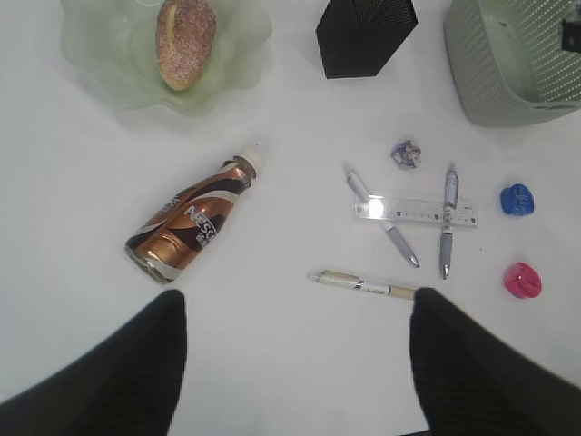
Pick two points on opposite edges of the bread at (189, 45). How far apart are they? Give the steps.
Real size ≈ 5.6 cm
Edge pixels: (156, 45), (211, 45)
Size in pixels = 211 − 156 = 55 px
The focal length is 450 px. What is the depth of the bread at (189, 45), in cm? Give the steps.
Depth = focal length × real size / size in pixels = 450 × 5.6 / 55 = 45.8 cm
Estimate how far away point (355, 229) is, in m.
0.52
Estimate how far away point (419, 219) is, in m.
0.54
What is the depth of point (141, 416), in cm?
8.8
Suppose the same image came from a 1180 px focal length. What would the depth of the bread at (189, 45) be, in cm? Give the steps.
Depth = focal length × real size / size in pixels = 1180 × 5.6 / 55 = 120.1 cm
